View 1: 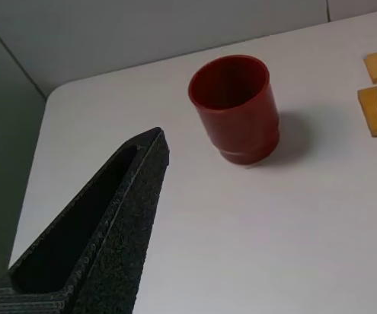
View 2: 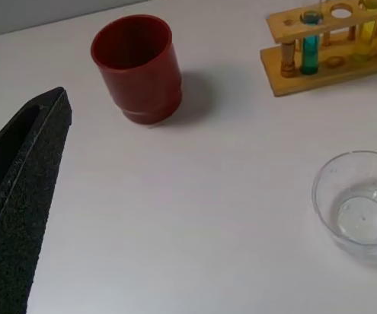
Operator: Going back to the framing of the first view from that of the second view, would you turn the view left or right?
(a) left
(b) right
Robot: (a)
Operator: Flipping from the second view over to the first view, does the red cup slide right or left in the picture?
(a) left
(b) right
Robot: (b)
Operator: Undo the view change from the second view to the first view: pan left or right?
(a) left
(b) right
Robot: (b)
